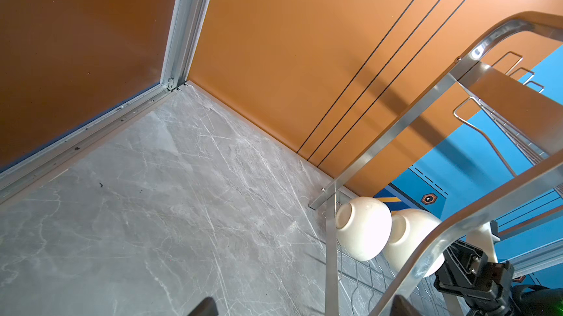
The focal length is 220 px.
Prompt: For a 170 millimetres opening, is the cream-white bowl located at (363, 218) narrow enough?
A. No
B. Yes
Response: B

